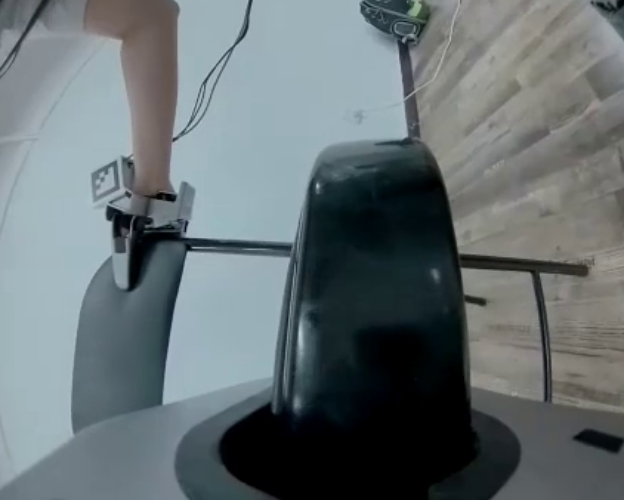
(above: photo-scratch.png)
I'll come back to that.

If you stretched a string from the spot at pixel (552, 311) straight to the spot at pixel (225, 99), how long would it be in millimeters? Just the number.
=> 1444
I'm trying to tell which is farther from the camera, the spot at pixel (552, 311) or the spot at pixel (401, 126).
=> spot at pixel (401, 126)
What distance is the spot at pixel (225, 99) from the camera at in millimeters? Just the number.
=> 963
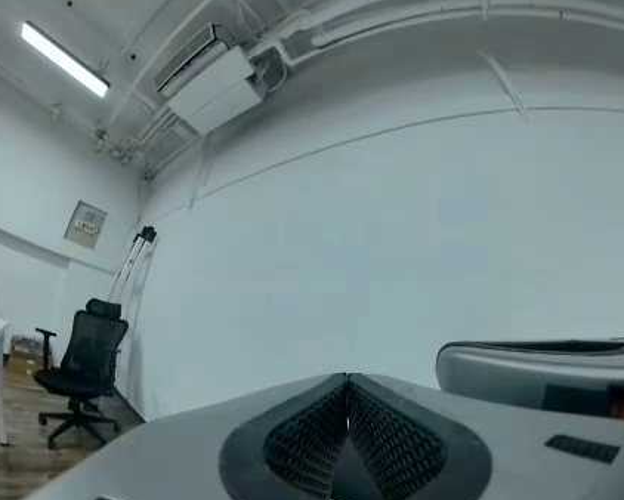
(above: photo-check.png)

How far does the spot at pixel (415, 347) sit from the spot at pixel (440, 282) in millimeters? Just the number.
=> 269
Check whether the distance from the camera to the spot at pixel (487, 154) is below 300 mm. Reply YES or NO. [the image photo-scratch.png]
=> NO
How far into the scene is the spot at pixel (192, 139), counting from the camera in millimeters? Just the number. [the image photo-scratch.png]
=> 912
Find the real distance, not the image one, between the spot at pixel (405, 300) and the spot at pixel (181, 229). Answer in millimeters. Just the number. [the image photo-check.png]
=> 2146
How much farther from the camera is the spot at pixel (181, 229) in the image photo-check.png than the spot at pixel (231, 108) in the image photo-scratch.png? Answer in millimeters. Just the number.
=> 1156
